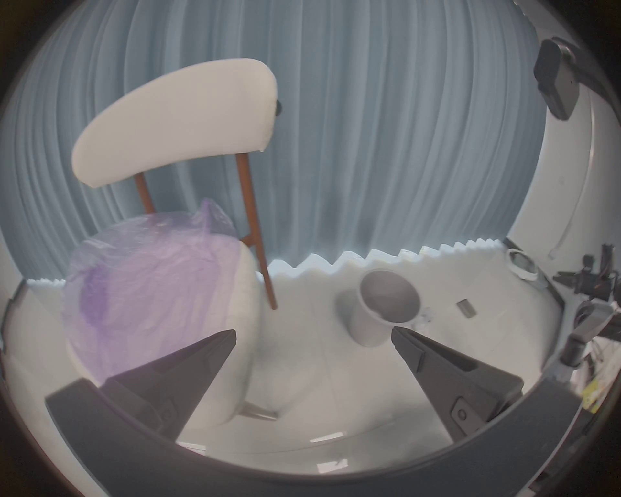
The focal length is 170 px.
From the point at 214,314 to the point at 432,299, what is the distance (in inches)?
39.95

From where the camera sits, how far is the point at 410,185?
0.704 m

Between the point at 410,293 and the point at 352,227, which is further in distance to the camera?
the point at 352,227

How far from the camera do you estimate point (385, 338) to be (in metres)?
0.512

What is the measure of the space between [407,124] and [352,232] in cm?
56.0

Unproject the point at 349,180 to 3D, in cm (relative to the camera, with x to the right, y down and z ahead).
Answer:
(14.7, -25.6, 59.0)

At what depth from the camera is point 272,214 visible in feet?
2.254

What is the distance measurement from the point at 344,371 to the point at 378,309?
279 mm

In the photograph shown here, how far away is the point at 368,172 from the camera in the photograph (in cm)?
67.6

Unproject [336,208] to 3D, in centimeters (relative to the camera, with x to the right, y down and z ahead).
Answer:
(10.7, -16.6, 67.4)

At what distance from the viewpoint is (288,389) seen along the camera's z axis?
445 millimetres

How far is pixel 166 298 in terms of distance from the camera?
0.207 m

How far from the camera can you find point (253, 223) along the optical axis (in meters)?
0.397

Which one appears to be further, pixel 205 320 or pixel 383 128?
pixel 383 128

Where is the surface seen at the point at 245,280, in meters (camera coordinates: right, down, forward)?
(-0.106, 0.051, 0.260)

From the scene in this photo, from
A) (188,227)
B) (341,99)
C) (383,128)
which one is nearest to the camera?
(188,227)

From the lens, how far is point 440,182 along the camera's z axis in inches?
27.74

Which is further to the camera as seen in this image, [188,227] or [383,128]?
[383,128]

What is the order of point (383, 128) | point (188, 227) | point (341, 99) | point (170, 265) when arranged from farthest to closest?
point (383, 128)
point (341, 99)
point (188, 227)
point (170, 265)

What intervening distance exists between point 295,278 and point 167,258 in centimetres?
64.2

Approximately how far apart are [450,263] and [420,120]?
1035mm

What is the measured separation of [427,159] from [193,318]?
944 millimetres

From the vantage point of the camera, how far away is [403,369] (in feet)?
1.636
